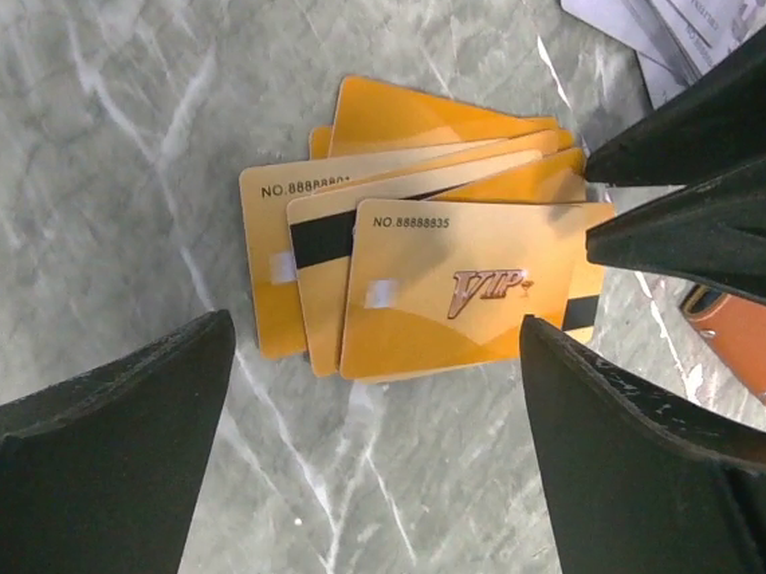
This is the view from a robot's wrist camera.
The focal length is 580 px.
<question>In image coordinates where x increases rightward, what sign, negative or positive, does the horizontal displacement from the orange-gold VIP credit card at [460, 263] to the gold card at [322, 215] have?</question>
<answer>negative</answer>
<question>To spot the card holder at [765, 342] near the beginning of an edge-to-edge sweep of the photo, should the sweep begin at the left or right edge?</question>
<answer>right</answer>
<question>Turn this photo 90° to the right: does the gold card at [322, 215] end up below or above the orange-gold VIP credit card at [460, 263]?</question>
<answer>above</answer>
